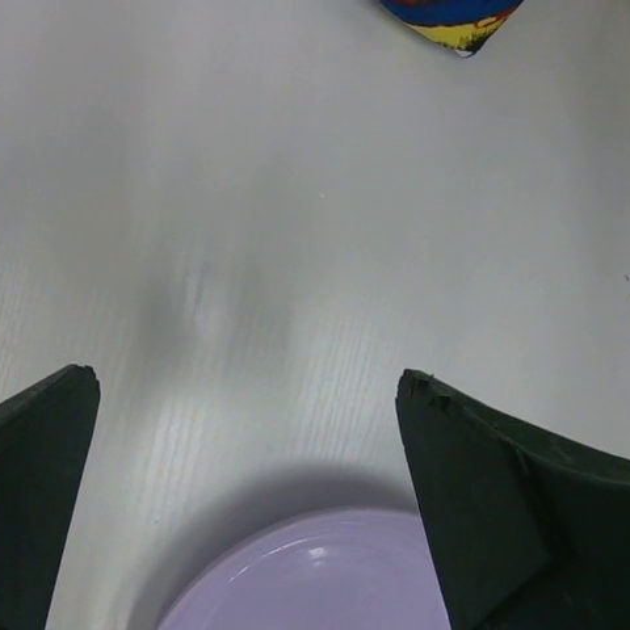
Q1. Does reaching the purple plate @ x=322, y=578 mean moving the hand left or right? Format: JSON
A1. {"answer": "right"}

